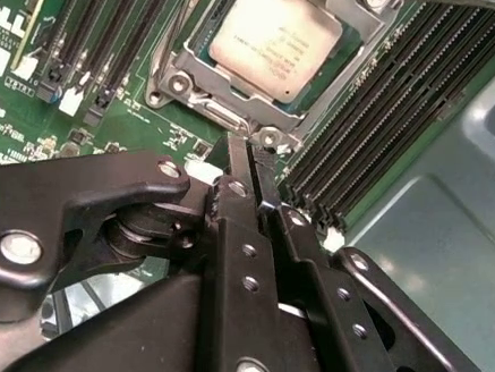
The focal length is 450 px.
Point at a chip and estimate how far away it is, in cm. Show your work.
Pixel: (275, 37)
Edge pixels: (229, 11), (314, 73)
Size in the image = sqrt((314 - 229)**2 + (73 - 11)**2) = 105 px
True size ~ 4.2 cm
Depth = focal length * true size / size in the image = 450 * 4.2 / 105 = 18.0 cm
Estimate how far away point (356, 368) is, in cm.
7.5
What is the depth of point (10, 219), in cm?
7.3
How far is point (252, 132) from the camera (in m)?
0.198
